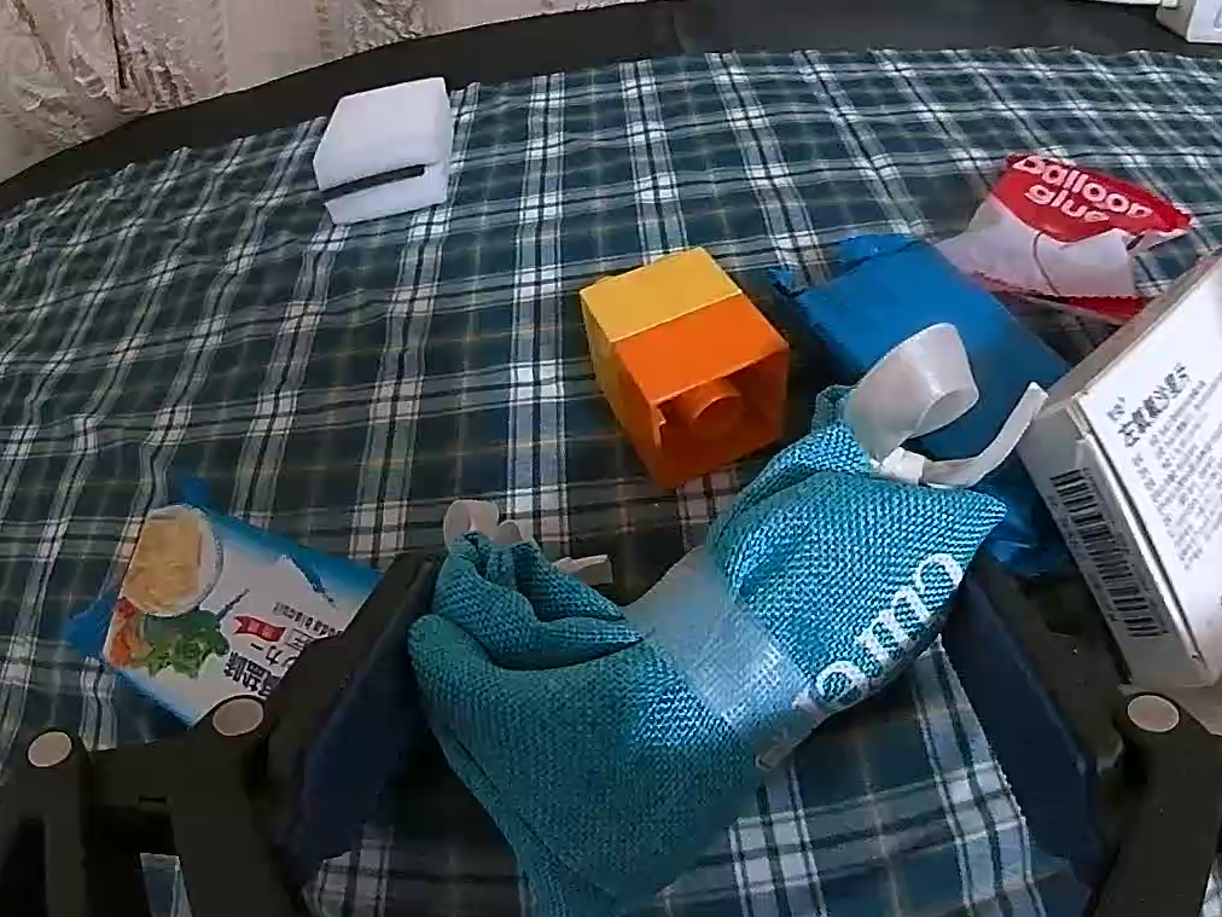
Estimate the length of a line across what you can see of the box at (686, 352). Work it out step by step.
Actual span ≈ 4.8 cm
Opposite edges: (645, 265), (736, 458)
Apparent span = sqrt((736 - 645)^2 + (458 - 265)^2) = 213 px
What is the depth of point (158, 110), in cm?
32.3
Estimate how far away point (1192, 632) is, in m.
0.10
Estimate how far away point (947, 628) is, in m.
0.10
